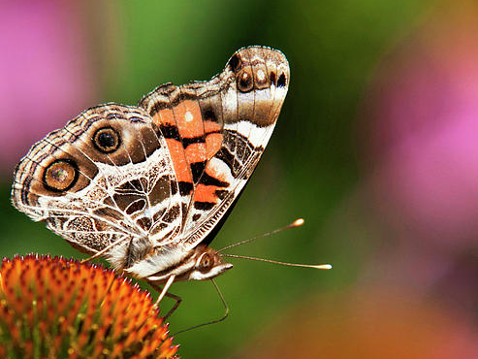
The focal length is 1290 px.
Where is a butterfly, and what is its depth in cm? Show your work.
Pixel: (156, 171)
Opposite edges: (53, 231), (288, 87)
Apparent span = √((288 - 53)² + (231 - 87)²) = 276 px
Actual span ≈ 3.8 cm
Distance from the camera = focal length × actual span / apparent span = 1290 × 3.8 / 276 = 17.8 cm
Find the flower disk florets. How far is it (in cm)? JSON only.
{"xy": [49, 342], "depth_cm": 15.4}
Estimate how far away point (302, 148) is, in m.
0.22
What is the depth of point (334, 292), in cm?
23.8
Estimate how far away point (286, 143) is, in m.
0.23
